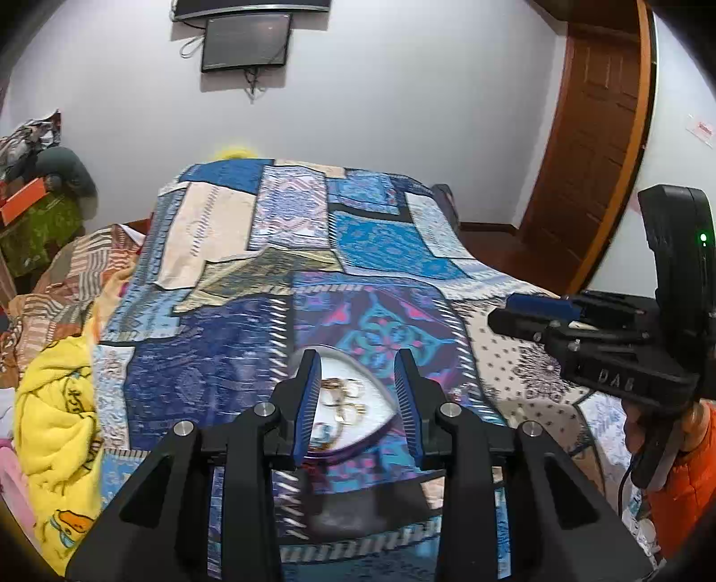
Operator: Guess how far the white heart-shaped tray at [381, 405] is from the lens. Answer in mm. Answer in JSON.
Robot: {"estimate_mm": 209}
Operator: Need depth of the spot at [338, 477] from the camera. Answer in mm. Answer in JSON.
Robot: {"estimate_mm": 176}
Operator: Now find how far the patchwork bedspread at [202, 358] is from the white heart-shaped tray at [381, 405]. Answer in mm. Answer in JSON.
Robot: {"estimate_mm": 171}
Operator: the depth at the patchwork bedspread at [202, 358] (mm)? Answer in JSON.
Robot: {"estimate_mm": 227}
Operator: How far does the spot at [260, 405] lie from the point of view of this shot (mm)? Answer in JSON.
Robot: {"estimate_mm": 77}
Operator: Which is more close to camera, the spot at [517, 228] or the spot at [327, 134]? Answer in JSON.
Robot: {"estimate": "spot at [327, 134]"}
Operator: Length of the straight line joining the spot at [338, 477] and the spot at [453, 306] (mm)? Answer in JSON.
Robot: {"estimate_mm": 254}
